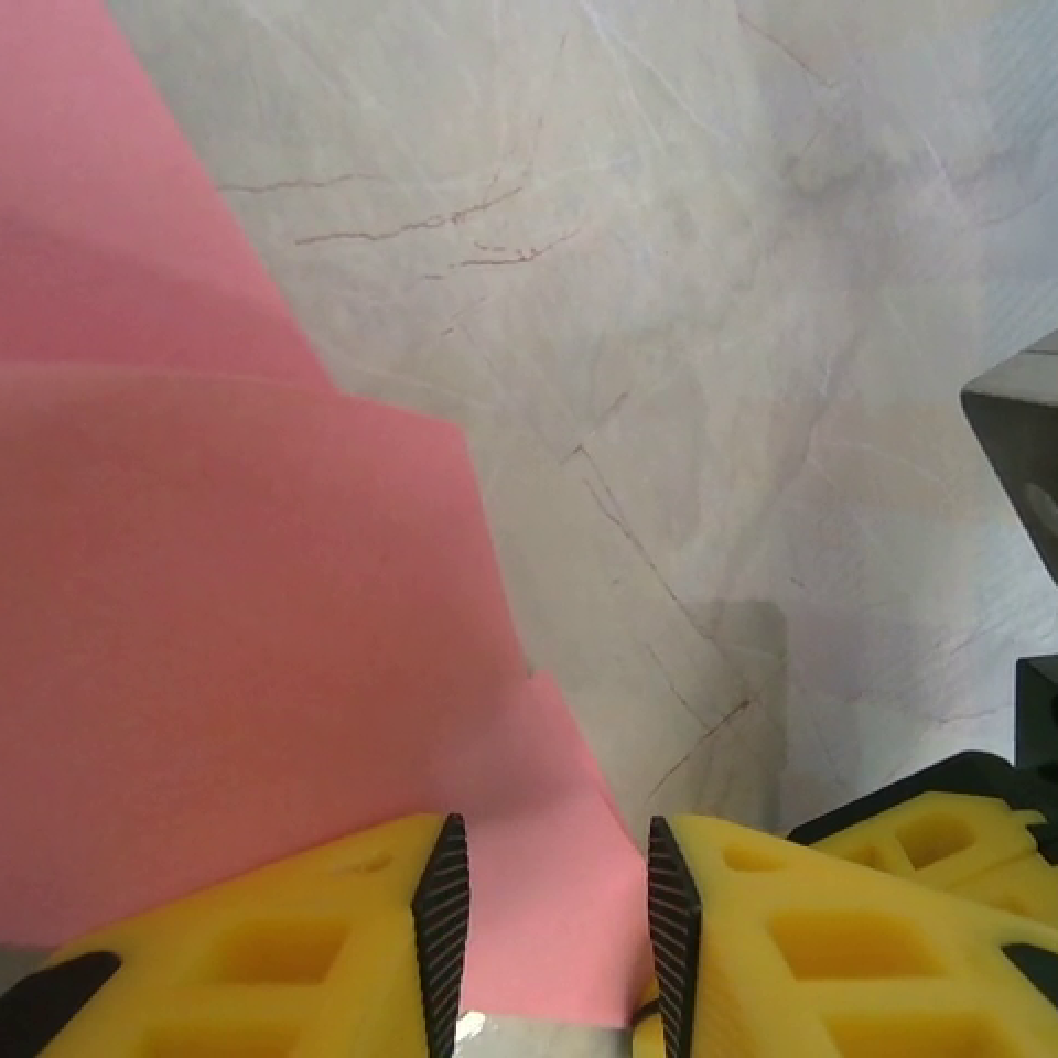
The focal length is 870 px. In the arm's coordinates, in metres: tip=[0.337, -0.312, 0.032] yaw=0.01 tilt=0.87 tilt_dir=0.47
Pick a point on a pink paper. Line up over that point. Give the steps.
Pink paper: at (166, 640)
Spot straight below the gripper: (479, 825)
Gap right in the image: about -0.035 m
Gap up in the image: about 0.028 m
Image right, in the arm's axes = (cos(yaw), sin(yaw)) = (cos(0.01), sin(0.01)) = (1.000, 0.010)
Image up, in the arm's axes = (-sin(yaw), cos(yaw)) = (-0.010, 1.000)
Move = gap right * image right + gap up * image up = -0.035 * (1.000, 0.010) + 0.028 * (-0.010, 1.000) = (-0.035, 0.028) m
Target = tip + move = (0.337, -0.312) + (-0.035, 0.028) = (0.302, -0.284) m
Length of the move = sqrt((-0.035)^2 + 0.028^2) = 0.045 m
Already lined up (within 0.02 m)? 0.045 >= 0.02, so no
